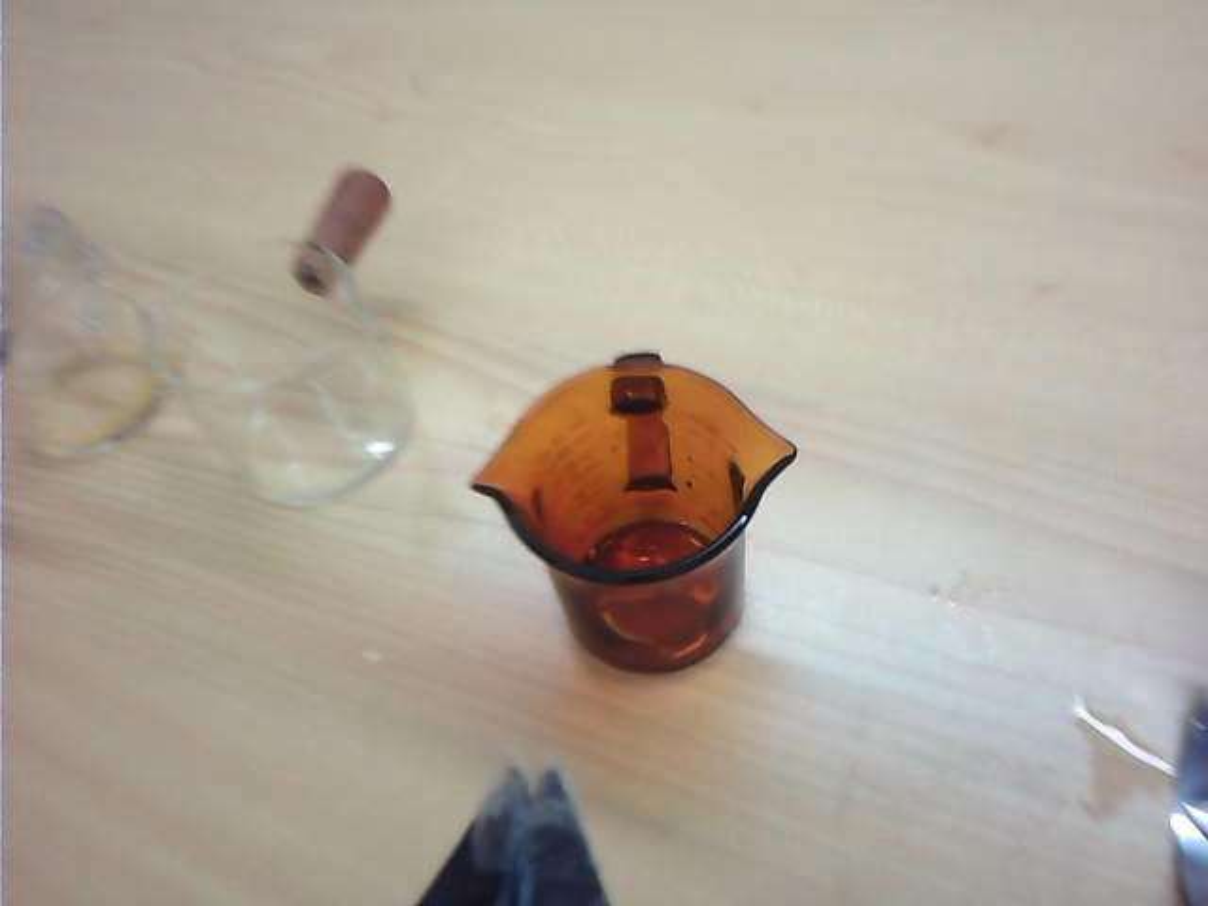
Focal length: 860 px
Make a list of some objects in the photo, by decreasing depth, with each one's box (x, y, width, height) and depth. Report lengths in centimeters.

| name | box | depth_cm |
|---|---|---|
| clear glass cup | [9, 206, 155, 251] | 31.3 |
| clear glass cup | [149, 242, 264, 264] | 30.9 |
| amber glass measuring cup | [474, 353, 323, 317] | 23.3 |

